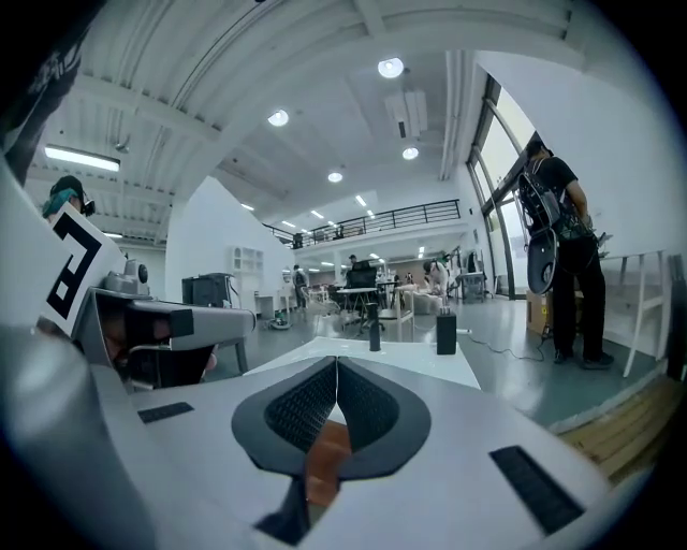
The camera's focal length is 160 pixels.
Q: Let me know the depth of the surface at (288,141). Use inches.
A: Approx. 170.0 in
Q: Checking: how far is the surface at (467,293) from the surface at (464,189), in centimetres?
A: Approx. 342.6 cm
